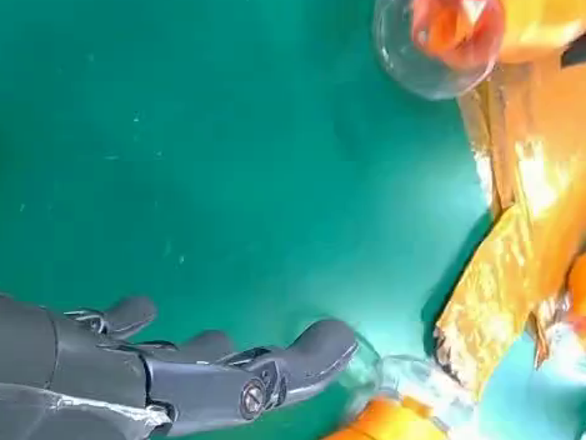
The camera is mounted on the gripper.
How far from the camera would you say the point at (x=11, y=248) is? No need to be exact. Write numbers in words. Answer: eighteen centimetres
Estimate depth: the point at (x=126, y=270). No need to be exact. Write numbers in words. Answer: twenty-one centimetres
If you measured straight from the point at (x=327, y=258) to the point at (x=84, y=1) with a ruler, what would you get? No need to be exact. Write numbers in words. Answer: eighteen centimetres
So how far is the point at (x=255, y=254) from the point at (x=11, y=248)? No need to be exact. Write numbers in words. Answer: twelve centimetres
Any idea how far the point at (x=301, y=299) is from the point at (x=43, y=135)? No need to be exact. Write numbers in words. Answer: seventeen centimetres
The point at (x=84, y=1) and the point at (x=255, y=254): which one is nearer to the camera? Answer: the point at (x=84, y=1)
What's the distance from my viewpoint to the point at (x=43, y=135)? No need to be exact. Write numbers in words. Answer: eighteen centimetres
